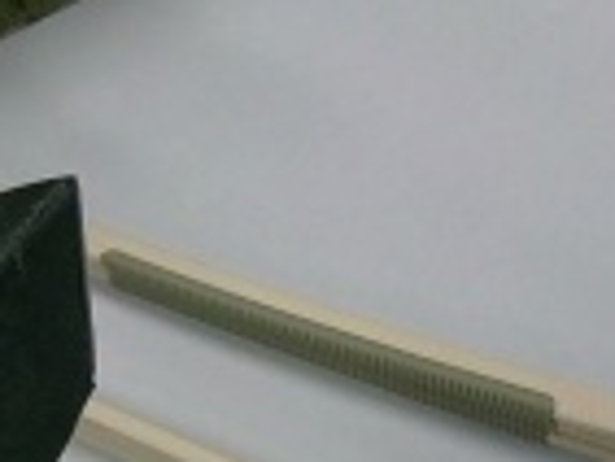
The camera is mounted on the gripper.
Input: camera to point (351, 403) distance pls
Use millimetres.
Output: roughly 268 mm
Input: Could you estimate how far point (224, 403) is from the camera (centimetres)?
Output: roughly 27.4 cm
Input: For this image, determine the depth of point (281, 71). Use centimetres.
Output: roughly 39.0 cm
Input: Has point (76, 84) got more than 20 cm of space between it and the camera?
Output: yes
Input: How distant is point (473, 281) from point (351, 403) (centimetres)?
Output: roughly 5.7 cm
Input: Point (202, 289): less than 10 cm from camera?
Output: no
